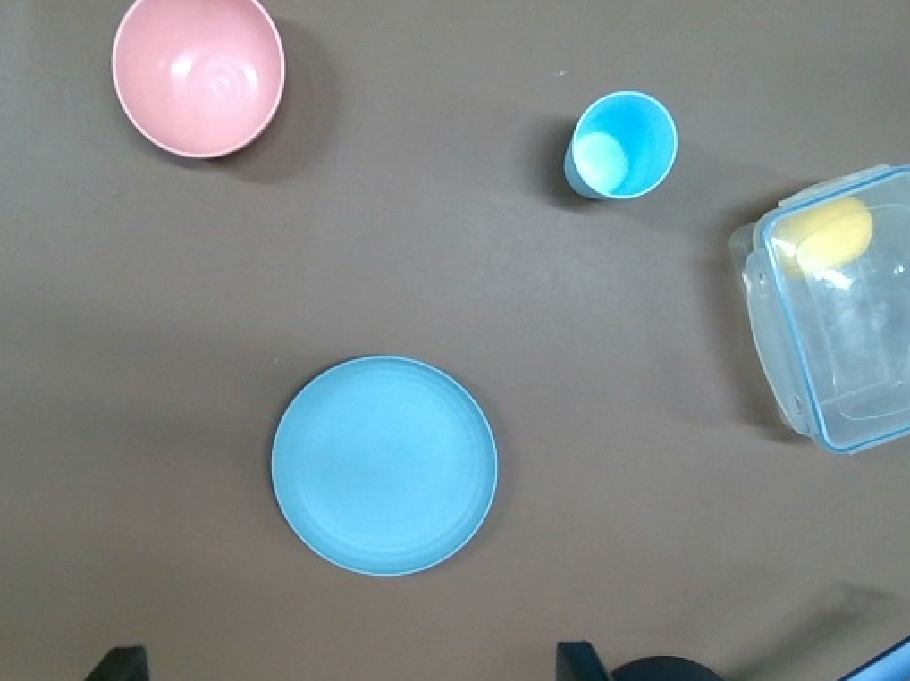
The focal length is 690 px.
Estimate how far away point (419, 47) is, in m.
0.575
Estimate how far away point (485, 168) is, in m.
0.589
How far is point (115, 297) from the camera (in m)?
0.615
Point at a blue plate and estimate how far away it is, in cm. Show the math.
Location: (383, 465)
Edge pixels: (272, 465), (496, 465)
Size in the image = 496 - 272 = 224 px
True size ≈ 20.0 cm
Distance from the camera = focal length * true size / size in the image = 690 * 20.0 / 224 = 61.6 cm
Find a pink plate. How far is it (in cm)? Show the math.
Location: (195, 58)
Edge pixels: (113, 66), (285, 66)
Size in the image = 285 - 113 = 172 px
True size ≈ 13.4 cm
Distance from the camera = focal length * true size / size in the image = 690 * 13.4 / 172 = 53.8 cm
